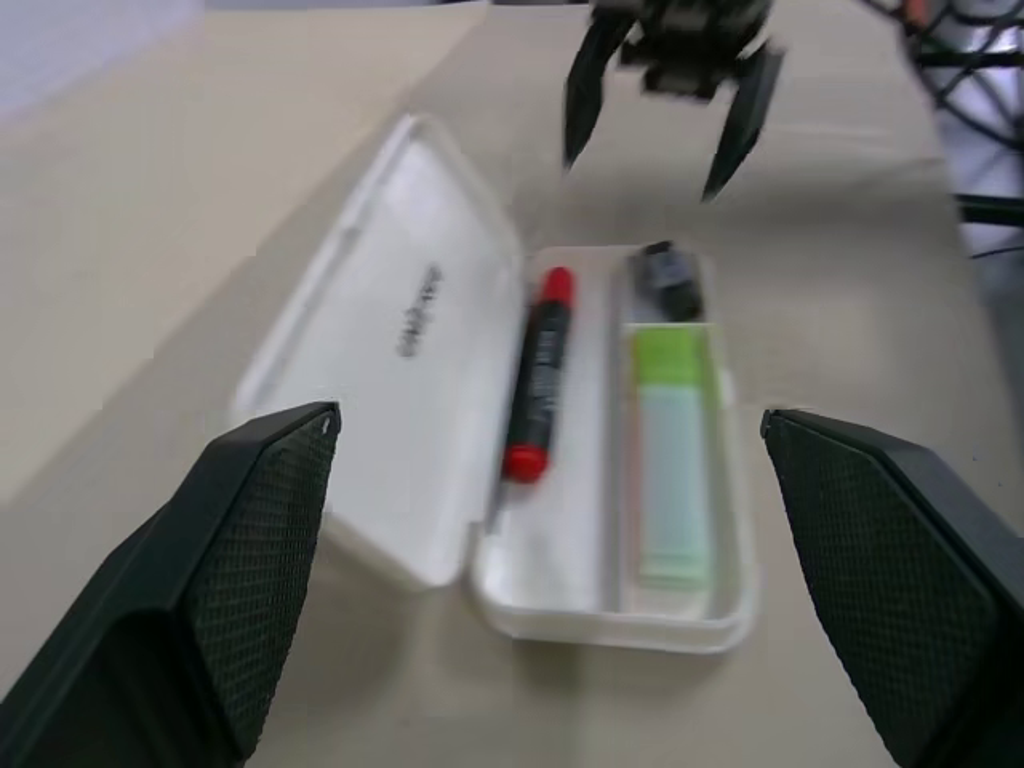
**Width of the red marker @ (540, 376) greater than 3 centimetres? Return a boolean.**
false

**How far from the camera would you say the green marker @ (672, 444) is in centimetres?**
About 22.3 centimetres from the camera.

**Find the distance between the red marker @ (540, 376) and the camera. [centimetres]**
I'd say 25.2 centimetres.

